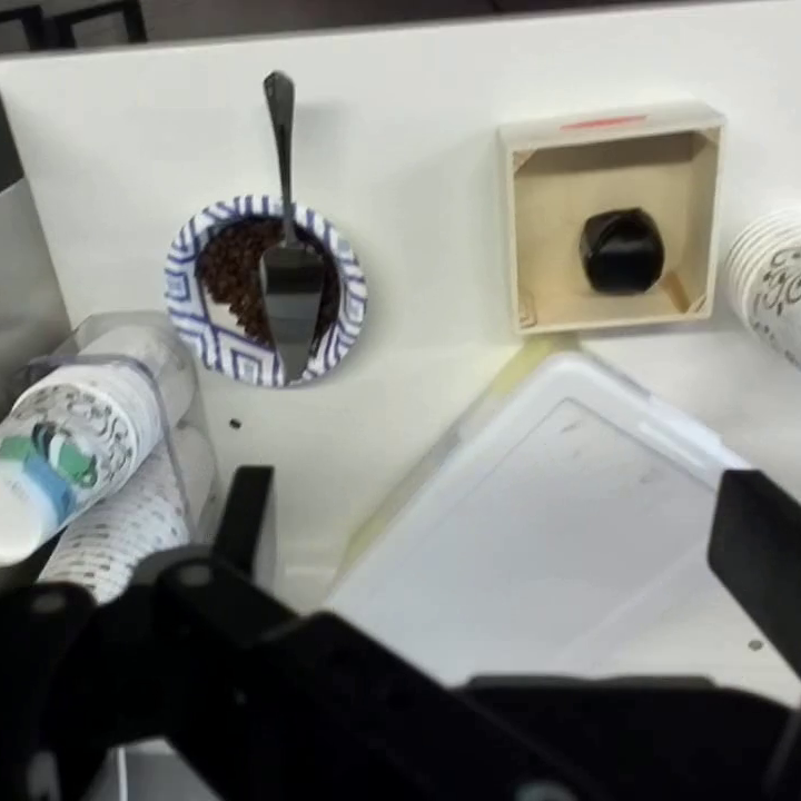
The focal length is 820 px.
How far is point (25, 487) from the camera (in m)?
0.474
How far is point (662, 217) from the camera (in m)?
0.597
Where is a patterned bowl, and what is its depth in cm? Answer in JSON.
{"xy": [226, 347], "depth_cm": 69.0}
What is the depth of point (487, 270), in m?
0.653
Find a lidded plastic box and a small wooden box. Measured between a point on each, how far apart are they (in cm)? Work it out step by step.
Lidded plastic box: pixel (533, 513), depth ≈ 60.2 cm
Small wooden box: pixel (549, 220), depth ≈ 61.0 cm
Offset across the image ≈ 21.8 cm
Depth offset = 61.0 - 60.2 = 0.8 cm
Straight-line distance = √(offset across the image² + depth offset²) = √(21.8² + 0.8²) = 21.8 cm
